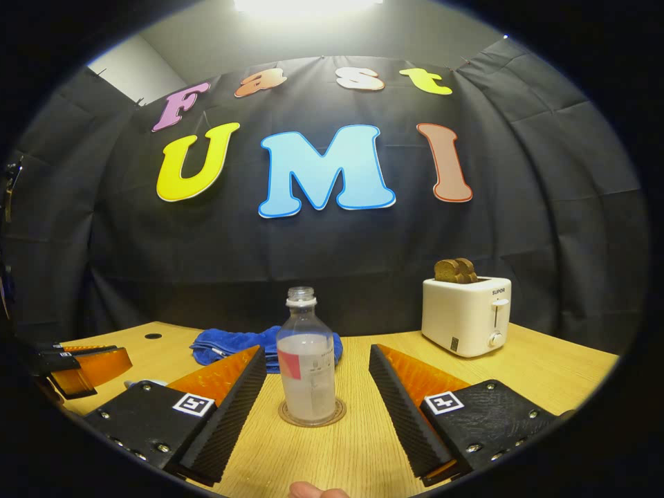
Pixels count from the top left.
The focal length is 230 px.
Checking the toaster at (467, 315) against the bottle at (306, 366), the farther from the camera turns out to be the toaster.
Relative to the camera, the towel at (233, 346) sits at a depth of 38.3 centimetres.
In this image, the depth of the spot at (244, 243) is roughly 54.1 centimetres.
The distance between the lens and the spot at (462, 138) is 54.6 centimetres.
